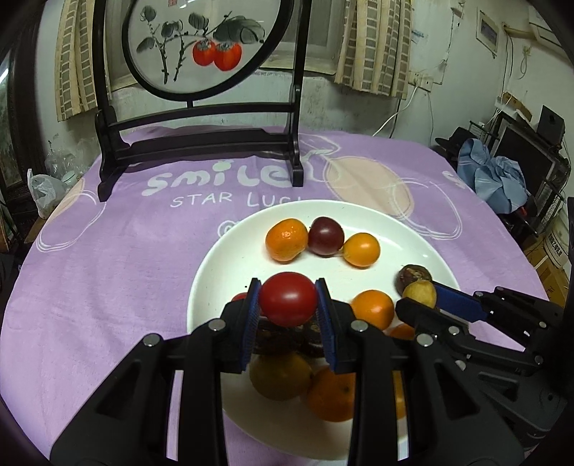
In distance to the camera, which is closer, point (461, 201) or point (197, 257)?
point (197, 257)

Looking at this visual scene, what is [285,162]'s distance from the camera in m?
0.377

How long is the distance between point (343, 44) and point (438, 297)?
0.882m

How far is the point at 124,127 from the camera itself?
0.274m

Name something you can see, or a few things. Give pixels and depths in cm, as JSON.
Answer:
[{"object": "dark purple fruit", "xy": [325, 235], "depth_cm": 21.2}, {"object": "red tomato", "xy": [287, 298], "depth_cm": 10.0}, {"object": "small yellowish fruit", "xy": [419, 292], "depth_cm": 12.6}, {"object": "yellow-orange fruit", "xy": [361, 250], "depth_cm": 20.7}, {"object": "white plate", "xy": [222, 258], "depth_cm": 19.4}, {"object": "orange fruit", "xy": [286, 239], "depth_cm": 19.9}]

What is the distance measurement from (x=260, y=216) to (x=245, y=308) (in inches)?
5.72

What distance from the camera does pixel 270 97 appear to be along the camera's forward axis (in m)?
0.836

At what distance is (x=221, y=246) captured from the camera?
0.196 meters

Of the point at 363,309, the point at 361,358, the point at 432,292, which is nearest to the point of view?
the point at 361,358

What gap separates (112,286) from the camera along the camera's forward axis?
6.88 inches

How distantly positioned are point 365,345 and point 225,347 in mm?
51

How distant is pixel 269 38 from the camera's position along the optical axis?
203 millimetres

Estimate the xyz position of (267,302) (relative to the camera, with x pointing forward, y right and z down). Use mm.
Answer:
(102, -9, 36)

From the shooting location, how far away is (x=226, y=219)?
25.8cm

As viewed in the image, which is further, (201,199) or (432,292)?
(201,199)

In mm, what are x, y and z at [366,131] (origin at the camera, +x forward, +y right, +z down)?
(990, 403, -485)

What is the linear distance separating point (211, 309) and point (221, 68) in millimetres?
302

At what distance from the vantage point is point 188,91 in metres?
0.269
